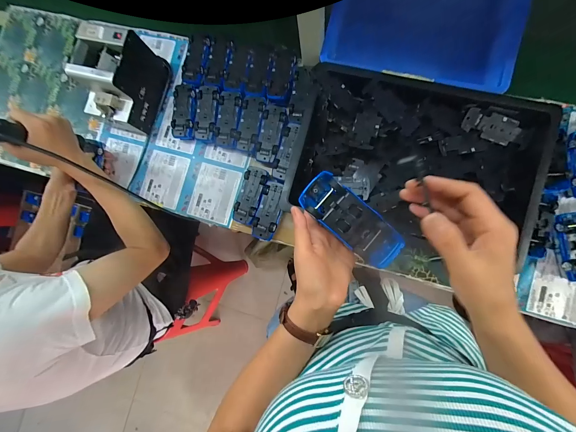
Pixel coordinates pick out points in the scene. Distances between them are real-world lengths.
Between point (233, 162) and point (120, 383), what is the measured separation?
4.364ft

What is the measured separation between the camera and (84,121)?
0.779 m

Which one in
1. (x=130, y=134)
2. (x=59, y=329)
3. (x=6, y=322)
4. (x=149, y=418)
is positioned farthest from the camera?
(x=149, y=418)

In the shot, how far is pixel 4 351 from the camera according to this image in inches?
14.80

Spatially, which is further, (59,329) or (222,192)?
(222,192)

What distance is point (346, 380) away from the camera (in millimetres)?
208

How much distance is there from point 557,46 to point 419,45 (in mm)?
323

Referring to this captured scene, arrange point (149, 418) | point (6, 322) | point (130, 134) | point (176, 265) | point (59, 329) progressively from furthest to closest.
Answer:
point (149, 418) > point (176, 265) > point (130, 134) > point (59, 329) > point (6, 322)

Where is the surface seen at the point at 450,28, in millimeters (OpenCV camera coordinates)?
(390, -450, 626)

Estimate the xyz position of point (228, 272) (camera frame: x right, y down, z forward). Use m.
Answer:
(-0.266, 0.254, 1.169)

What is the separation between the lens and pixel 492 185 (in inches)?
19.49

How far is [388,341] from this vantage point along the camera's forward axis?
11.42 inches

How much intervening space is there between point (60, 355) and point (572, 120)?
1.081 metres

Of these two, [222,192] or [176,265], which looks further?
[176,265]

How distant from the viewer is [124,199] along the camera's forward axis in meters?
0.560

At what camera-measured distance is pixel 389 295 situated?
1.274 ft

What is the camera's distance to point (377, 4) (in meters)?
0.657

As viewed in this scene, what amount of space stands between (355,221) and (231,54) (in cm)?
57.1

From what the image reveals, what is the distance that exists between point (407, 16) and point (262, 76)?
396 mm

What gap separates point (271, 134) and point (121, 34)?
0.393 metres

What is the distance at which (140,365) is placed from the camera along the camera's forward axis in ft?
4.365

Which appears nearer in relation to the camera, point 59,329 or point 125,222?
point 59,329

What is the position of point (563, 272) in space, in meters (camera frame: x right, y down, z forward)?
(0.544, 0.112, 0.515)
